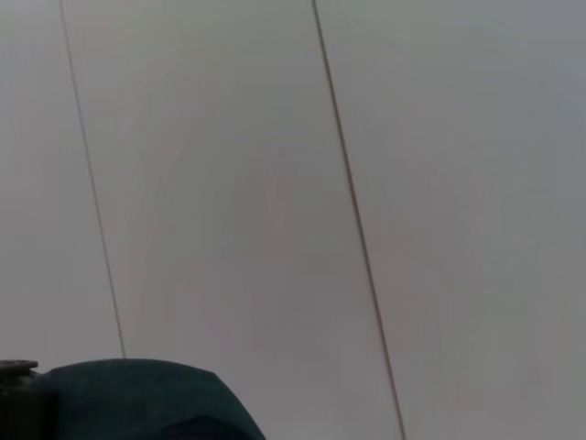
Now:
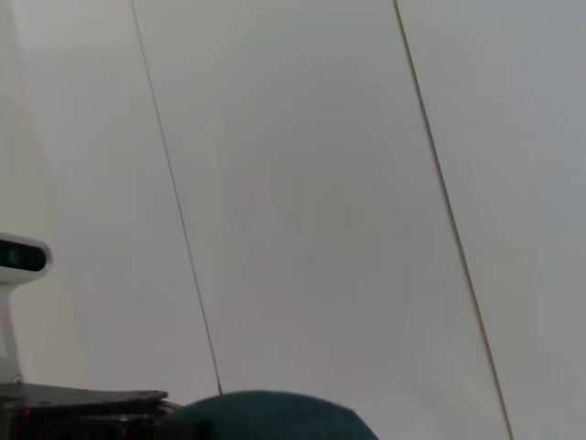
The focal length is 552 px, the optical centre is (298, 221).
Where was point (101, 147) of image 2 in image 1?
[12, 128]
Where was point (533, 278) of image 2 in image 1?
[420, 272]
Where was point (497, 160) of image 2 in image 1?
[395, 164]
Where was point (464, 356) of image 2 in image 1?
[358, 344]
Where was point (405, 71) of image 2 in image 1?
[317, 74]
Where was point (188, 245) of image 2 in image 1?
[99, 232]
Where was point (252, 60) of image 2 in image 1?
[173, 52]
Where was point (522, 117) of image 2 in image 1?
[417, 125]
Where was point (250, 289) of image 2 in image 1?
[160, 278]
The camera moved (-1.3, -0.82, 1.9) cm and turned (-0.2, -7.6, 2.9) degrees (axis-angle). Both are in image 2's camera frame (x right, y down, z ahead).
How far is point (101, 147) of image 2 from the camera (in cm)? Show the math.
Match in image 1: (12, 128)
Lens distortion: small
Without the rotation = (12, 128) rotated by (0.2, 7.6, -2.9) degrees = (95, 143)
Parallax in x = 95 - 101 = -6 px, too small to triangulate
Depth by eye ≈ 79.0 cm
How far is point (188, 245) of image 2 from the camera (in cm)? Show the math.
Match in image 1: (99, 232)
Lens distortion: small
Without the rotation = (99, 232) rotated by (0.2, 7.6, -2.9) degrees = (179, 238)
Parallax in x = 179 - 188 = -9 px, too small to triangulate
Depth by eye ≈ 67.0 cm
